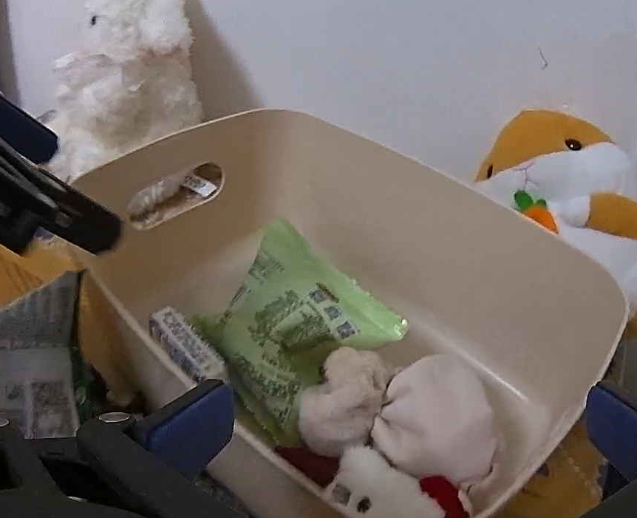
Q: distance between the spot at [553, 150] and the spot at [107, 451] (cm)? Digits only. 32.3
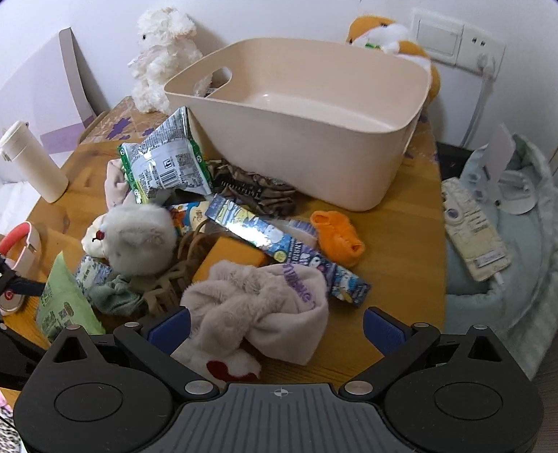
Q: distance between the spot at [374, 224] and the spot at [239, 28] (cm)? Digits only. 44.0
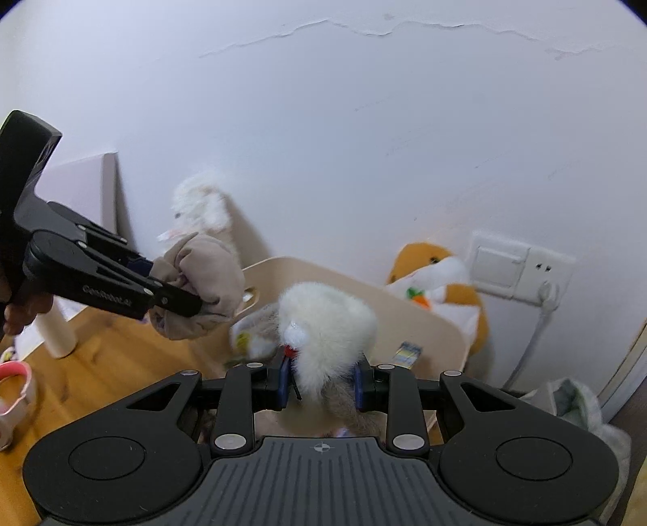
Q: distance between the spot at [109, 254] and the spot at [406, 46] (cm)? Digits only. 40.8
